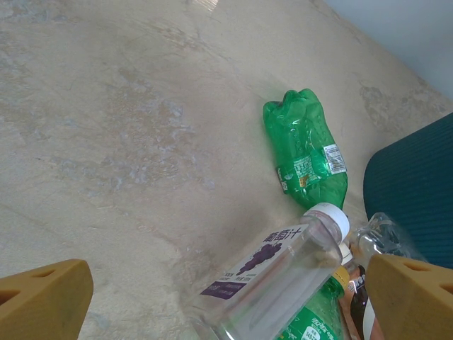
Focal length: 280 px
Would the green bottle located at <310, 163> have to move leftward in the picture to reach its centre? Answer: yes
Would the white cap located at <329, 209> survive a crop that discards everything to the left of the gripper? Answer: yes
